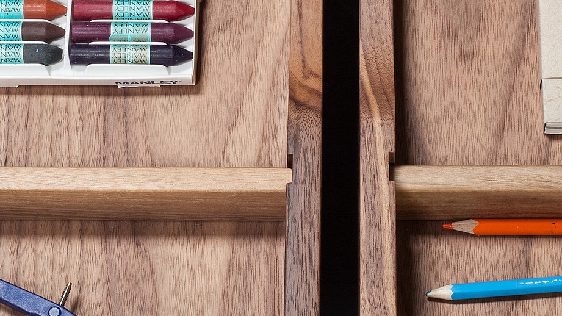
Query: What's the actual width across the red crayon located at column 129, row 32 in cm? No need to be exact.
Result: approx. 1cm
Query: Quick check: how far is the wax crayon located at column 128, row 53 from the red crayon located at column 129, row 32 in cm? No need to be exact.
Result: approx. 1cm
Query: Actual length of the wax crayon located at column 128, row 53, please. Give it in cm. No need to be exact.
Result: approx. 6cm
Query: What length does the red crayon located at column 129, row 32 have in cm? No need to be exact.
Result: approx. 6cm
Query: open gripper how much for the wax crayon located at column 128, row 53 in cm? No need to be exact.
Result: approx. 1cm
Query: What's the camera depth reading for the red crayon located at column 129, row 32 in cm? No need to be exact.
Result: approx. 59cm
